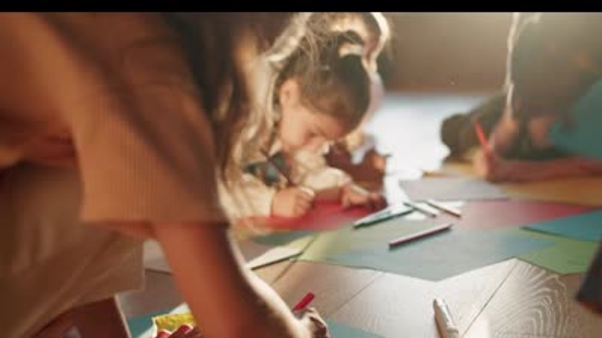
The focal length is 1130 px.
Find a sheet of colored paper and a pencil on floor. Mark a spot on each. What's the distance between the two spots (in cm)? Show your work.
Sheet of colored paper: pixel (441, 254), depth ≈ 209.5 cm
Pencil on floor: pixel (420, 236), depth ≈ 220.0 cm
Gap across the image ≈ 4.5 cm
Depth gap = 220.0 - 209.5 = 10.5 cm
Total distance = √(gap across the image² + depth gap²) = √(4.5² + 10.5²) = 11.4 cm
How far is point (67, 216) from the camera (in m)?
1.527
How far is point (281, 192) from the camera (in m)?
2.439
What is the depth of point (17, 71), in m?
1.372
